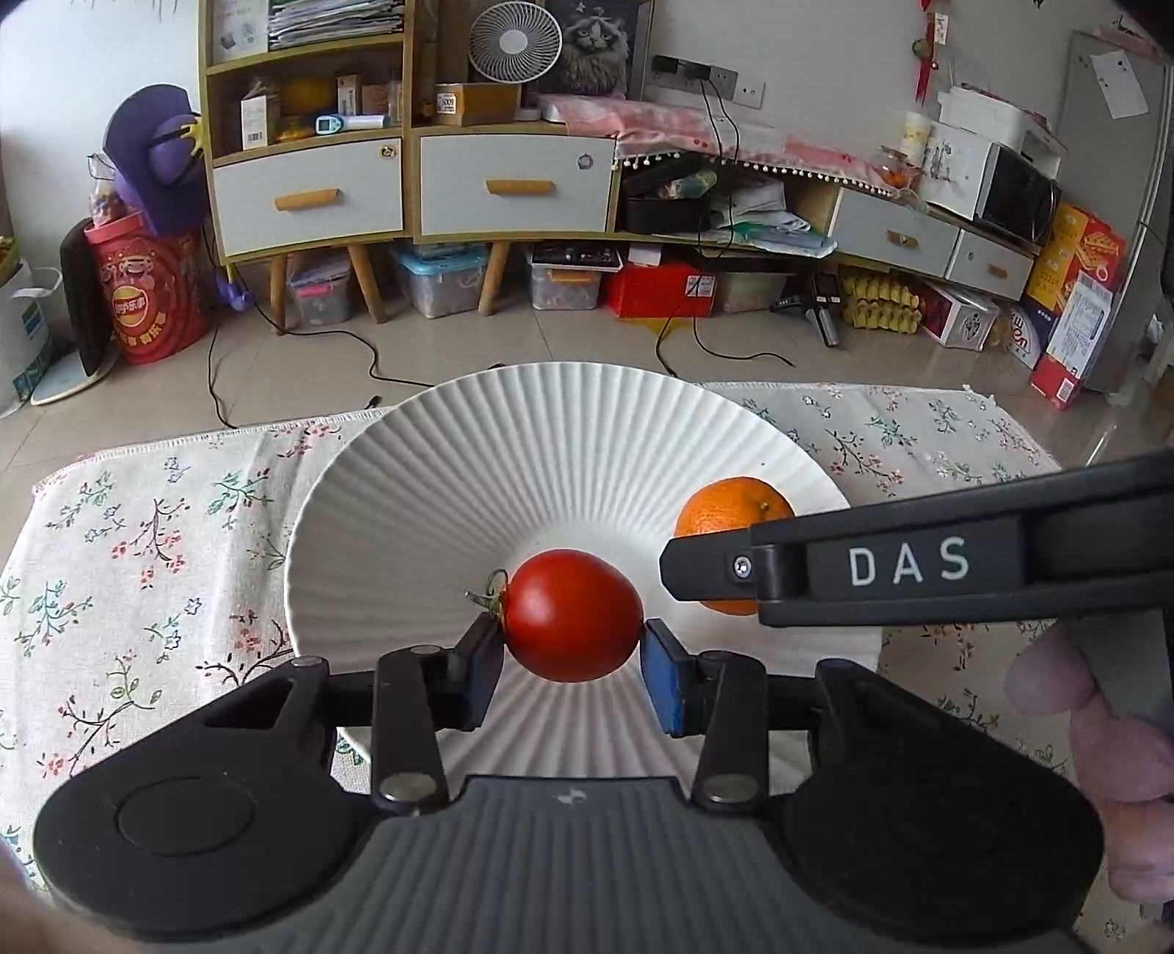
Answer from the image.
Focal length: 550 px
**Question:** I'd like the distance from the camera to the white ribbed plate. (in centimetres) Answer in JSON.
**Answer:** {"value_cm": 22.3}

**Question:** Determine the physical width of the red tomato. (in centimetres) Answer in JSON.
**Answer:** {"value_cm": 3.7}

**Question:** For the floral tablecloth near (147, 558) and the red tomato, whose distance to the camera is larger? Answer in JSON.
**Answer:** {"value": "floral tablecloth"}

